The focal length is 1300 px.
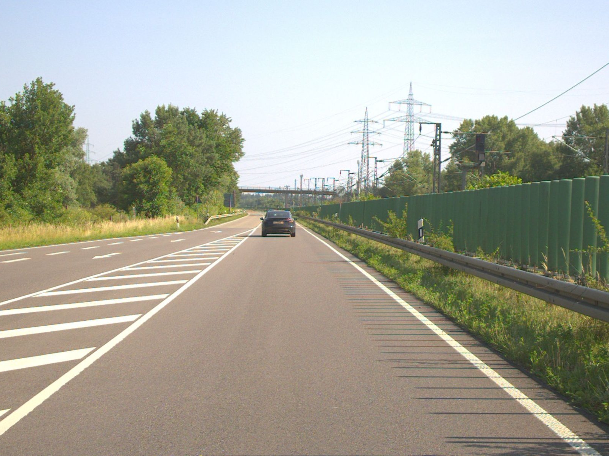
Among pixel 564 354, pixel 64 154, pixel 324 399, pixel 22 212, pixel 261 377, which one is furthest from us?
pixel 64 154

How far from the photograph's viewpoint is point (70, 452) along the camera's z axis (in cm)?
796

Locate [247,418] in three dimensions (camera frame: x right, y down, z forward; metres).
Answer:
(-0.41, 1.37, 9.40)

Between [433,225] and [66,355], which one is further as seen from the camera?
[433,225]

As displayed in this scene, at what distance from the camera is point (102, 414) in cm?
954

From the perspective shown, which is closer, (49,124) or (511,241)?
(511,241)

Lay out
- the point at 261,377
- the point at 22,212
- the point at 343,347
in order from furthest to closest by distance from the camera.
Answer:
the point at 22,212, the point at 343,347, the point at 261,377

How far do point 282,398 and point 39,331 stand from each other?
19.7ft

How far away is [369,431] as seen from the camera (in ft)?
29.4

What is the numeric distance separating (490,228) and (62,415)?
15367mm

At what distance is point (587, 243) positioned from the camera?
15.8m

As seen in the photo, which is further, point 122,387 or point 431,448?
point 122,387

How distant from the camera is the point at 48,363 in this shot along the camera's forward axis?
12.6m

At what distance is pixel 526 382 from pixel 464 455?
3.51 m

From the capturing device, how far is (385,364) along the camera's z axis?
1282cm

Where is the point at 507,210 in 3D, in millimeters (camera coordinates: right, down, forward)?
(3400, -296, 21799)

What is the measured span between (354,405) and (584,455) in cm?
236

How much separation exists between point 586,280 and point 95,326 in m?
6.11

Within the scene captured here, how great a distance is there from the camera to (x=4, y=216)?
2211 inches

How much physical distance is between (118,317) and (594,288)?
689 centimetres

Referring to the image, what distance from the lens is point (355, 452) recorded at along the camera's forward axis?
831 cm

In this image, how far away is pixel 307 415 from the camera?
9.57 metres

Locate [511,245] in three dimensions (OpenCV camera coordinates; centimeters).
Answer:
(336, 28, 2116)
